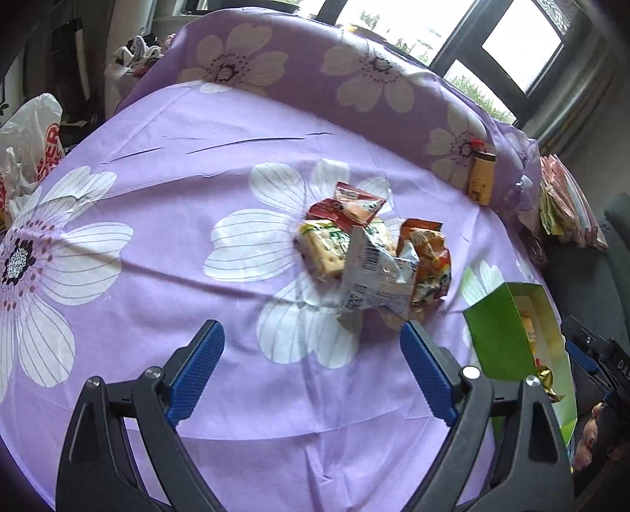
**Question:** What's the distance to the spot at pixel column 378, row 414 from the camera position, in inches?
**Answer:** 6.0 inches.

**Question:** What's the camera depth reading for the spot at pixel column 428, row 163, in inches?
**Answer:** 19.3 inches.

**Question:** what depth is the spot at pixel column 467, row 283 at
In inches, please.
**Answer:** 11.4 inches.

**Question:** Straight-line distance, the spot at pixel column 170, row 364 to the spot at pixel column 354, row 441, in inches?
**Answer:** 5.3 inches.

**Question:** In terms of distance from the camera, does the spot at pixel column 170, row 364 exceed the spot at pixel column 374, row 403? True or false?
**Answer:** False.

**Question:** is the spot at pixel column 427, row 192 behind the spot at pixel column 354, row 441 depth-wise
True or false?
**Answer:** True.

